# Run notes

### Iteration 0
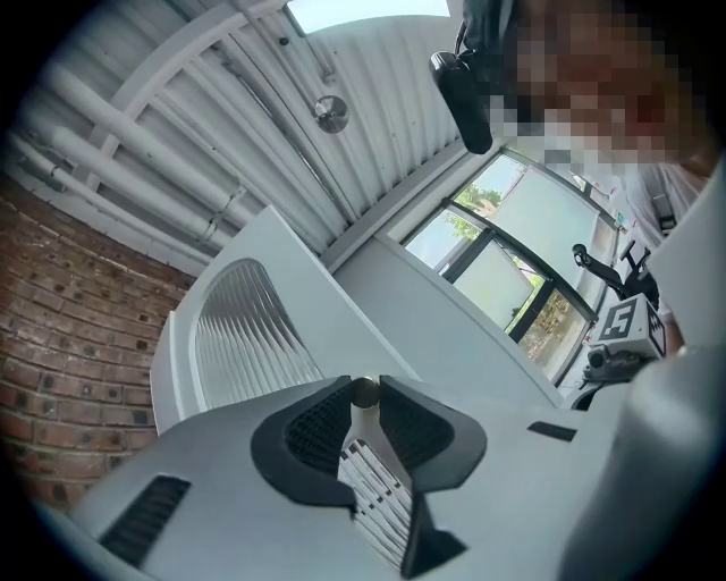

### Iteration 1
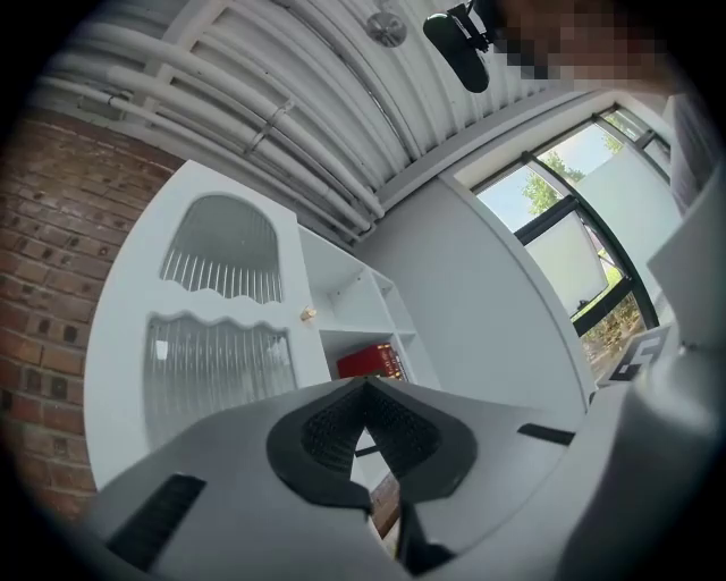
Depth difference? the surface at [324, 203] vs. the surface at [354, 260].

1.3 ft

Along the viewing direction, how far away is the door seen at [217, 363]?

0.5 ft

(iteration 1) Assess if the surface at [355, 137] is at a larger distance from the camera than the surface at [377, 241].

nope

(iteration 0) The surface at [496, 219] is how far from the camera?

5.3 ft

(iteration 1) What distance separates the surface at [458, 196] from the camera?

3.7 ft

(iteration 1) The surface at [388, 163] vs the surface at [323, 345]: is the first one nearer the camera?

nope

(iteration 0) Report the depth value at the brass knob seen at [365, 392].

0.4 ft

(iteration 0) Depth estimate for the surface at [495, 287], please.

4.9 ft

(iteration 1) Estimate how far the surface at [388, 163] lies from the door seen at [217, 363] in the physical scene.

5.6 ft

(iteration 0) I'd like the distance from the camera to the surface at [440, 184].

5.3 ft

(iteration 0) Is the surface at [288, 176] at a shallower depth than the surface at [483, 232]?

yep

